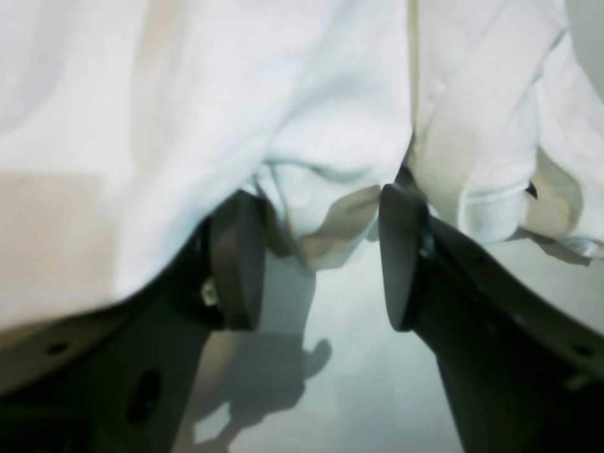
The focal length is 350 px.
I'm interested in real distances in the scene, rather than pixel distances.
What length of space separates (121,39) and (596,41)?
0.985ft

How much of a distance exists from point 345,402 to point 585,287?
229 mm

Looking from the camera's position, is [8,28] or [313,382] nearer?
[8,28]

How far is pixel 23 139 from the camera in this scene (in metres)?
0.094

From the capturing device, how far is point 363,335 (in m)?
0.151

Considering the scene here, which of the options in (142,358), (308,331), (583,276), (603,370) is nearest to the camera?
(603,370)

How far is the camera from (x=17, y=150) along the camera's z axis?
94 millimetres

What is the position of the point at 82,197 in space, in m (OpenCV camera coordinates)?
(-0.056, -0.007, 0.096)

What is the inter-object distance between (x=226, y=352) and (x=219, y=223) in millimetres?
60

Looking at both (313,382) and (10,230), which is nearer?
(10,230)

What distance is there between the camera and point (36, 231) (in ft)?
0.307

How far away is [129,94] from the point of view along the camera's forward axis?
10.0 cm

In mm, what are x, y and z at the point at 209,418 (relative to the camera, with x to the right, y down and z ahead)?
(-32, 67, 124)

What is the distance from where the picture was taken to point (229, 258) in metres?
0.083

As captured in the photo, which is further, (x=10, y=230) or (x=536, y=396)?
(x=10, y=230)

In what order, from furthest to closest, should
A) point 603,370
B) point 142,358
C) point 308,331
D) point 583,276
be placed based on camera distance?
point 583,276, point 308,331, point 142,358, point 603,370

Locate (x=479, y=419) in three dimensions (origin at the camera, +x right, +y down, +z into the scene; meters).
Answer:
(0.036, 0.039, 0.066)

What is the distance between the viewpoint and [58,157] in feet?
0.316

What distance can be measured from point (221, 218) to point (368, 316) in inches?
3.59

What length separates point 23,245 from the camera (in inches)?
3.66

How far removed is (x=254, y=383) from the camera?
0.131 meters

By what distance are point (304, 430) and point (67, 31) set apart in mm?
155

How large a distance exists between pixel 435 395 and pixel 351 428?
5.4 centimetres
